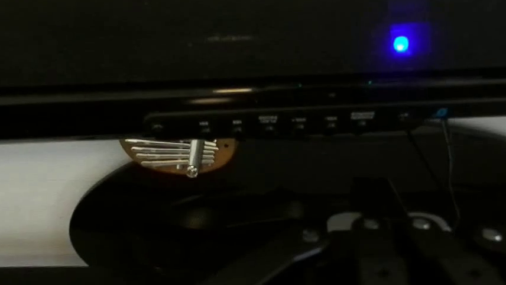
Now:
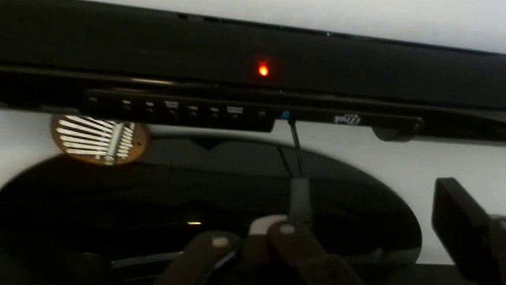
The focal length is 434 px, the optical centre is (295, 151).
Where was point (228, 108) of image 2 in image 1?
[352, 114]
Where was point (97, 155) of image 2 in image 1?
[177, 165]
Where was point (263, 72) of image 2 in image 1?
[401, 48]
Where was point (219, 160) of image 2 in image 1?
[326, 147]
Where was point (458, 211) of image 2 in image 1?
on the gripper
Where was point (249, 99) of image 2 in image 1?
[385, 98]
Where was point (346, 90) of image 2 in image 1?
out of view
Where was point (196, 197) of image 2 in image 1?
[301, 189]
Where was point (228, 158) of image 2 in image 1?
[338, 143]
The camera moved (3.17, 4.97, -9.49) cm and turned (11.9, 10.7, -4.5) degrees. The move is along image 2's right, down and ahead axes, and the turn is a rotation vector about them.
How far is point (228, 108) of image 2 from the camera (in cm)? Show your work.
Match in image 1: (352, 114)
Lens distortion: small
Corrected for the turn = (352, 114) rotated by (-11.9, -10.7, 4.5) degrees = (270, 206)
Disparity in y = 206 - 108 = 98 px
Pixels from centre = 206 - 151 = 55 px
Depth = (focal length * move down - pixels from centre * move ahead) / disparity = (434 * 4.97 - 55 * (-9.49)) / 98 = (2156.98 - (-521.95)) / 98 = 2678.93 / 98 = 27.3 cm
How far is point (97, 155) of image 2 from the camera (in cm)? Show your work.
Match in image 1: (177, 165)
Lens distortion: small
Corrected for the turn = (177, 165) rotated by (-11.9, -10.7, 4.5) degrees = (75, 248)
Disparity in y = 248 - 155 = 93 px
Pixels from centre = 248 - 151 = 97 px
Depth = (focal length * move down - pixels from centre * move ahead) / disparity = (434 * 4.97 - 97 * (-9.49)) / 93 = (2156.98 - (-920.53)) / 93 = 3077.51 / 93 = 33.1 cm
